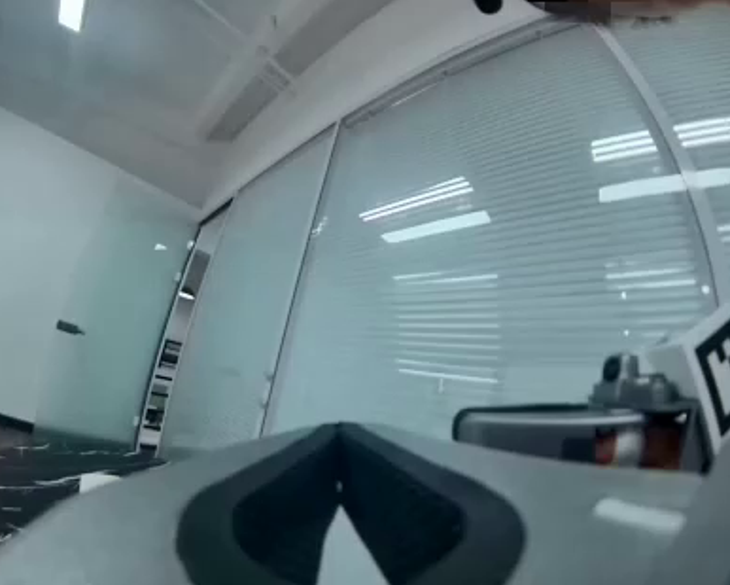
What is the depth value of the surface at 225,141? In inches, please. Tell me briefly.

From the viewpoint of this photo, the surface at 225,141 is 108 in away.

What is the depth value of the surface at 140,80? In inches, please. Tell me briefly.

From the viewpoint of this photo, the surface at 140,80 is 76 in away.

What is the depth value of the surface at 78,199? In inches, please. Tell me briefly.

From the viewpoint of this photo, the surface at 78,199 is 64 in away.

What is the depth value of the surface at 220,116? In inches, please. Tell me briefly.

From the viewpoint of this photo, the surface at 220,116 is 92 in away.

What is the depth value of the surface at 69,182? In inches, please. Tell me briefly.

From the viewpoint of this photo, the surface at 69,182 is 61 in away.

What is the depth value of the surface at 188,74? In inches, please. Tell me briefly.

From the viewpoint of this photo, the surface at 188,74 is 78 in away.

